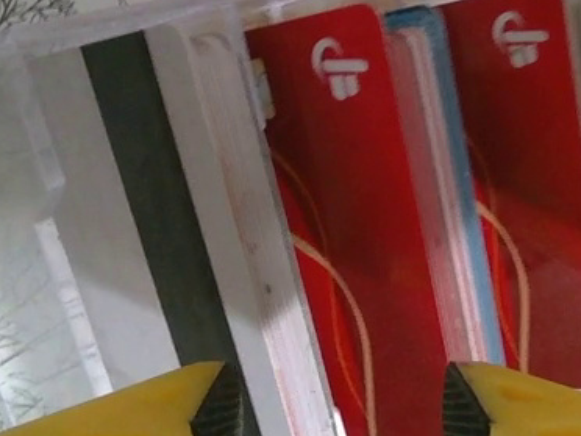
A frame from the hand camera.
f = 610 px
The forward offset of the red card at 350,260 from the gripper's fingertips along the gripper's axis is 3 cm.
